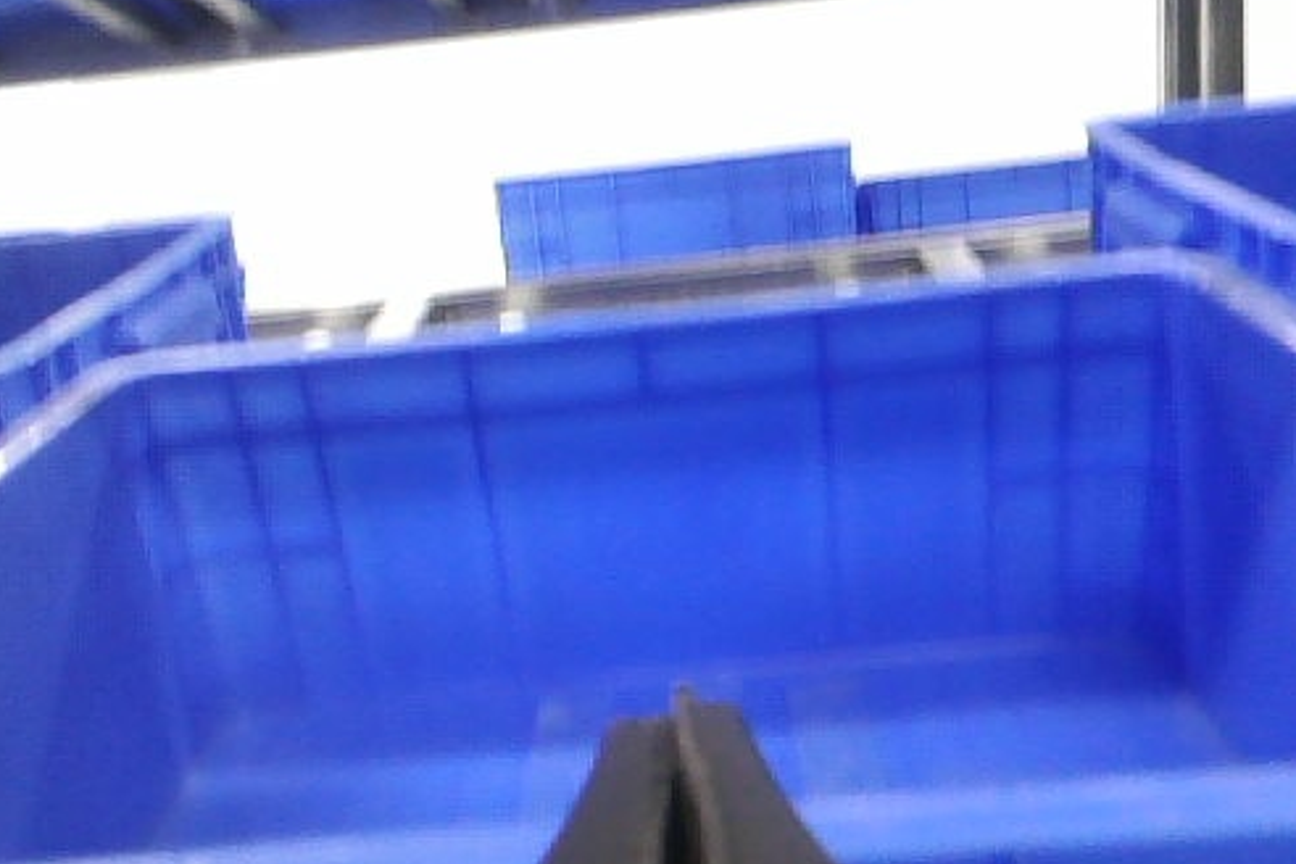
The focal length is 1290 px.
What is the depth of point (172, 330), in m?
0.701
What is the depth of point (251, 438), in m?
0.523
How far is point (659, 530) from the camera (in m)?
0.535
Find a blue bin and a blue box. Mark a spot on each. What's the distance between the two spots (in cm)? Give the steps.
Blue bin: at (1083, 578), depth ≈ 54.0 cm
Blue box: at (791, 196), depth ≈ 159.0 cm
Difference in the image plane ≈ 36.8 cm
Depth difference = 159.0 − 54.0 = 105.0 cm
Straight-line distance = √(difference in the image plane² + depth difference²) = √(36.8² + 105.0²) = 111.3 cm
